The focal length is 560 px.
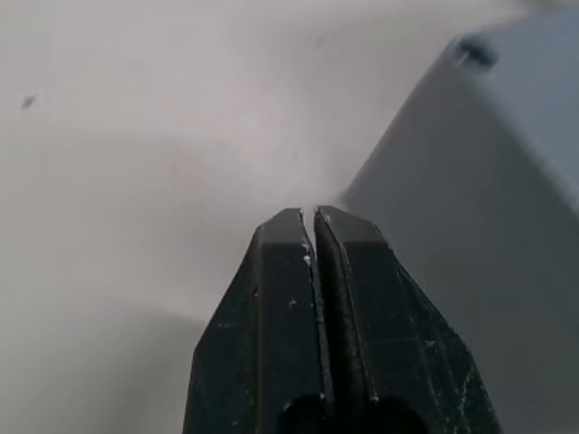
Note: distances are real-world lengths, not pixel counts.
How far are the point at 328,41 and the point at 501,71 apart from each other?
76 millimetres

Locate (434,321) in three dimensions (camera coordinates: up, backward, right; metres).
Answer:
(-0.012, -0.068, 0.017)

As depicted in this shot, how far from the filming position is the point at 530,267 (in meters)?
0.09

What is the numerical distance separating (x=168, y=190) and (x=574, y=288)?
0.267ft

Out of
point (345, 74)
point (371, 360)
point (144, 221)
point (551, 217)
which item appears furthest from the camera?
point (345, 74)

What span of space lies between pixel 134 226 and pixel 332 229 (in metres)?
0.05

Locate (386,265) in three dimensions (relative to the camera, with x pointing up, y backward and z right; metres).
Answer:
(-0.006, -0.074, 0.013)

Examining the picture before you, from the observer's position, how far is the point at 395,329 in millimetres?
65

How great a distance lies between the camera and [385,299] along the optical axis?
68 mm

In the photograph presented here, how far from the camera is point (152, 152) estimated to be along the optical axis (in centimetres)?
12.8

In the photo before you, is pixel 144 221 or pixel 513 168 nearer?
pixel 513 168

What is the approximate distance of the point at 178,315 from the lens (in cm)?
11.3

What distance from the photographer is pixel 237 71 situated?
145 mm

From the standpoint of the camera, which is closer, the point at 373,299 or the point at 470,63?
the point at 373,299

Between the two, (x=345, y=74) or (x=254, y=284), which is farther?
(x=345, y=74)

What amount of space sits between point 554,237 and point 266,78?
0.09m

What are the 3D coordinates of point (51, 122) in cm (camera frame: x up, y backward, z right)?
(2.2, -12.4, -5.4)

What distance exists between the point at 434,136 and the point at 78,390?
0.263 ft

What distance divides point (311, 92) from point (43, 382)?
0.10m

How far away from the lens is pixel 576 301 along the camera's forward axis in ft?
0.29

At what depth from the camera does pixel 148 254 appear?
0.383ft

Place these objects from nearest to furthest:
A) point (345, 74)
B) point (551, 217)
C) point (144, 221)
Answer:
point (551, 217)
point (144, 221)
point (345, 74)

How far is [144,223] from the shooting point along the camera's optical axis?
0.12 meters
